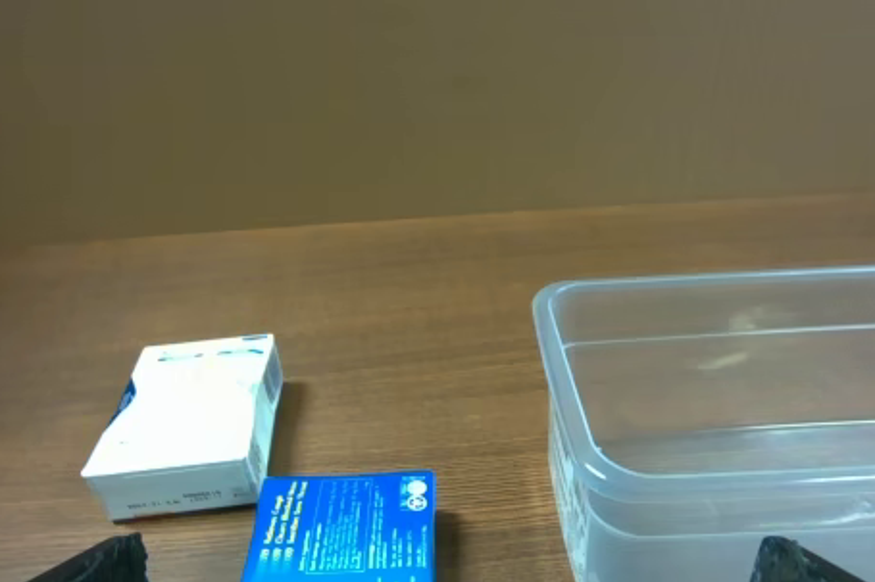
Q1. If the camera turned toward the container near [822, 406] and badly overshot, from which edge of the view would the container near [822, 406] leave, left or right?
1. left
2. right
A1. 1

Q2. Would swinging the camera right bring the white box near [179, 452] closer to the middle of the image?
1. yes
2. no
A2. 2

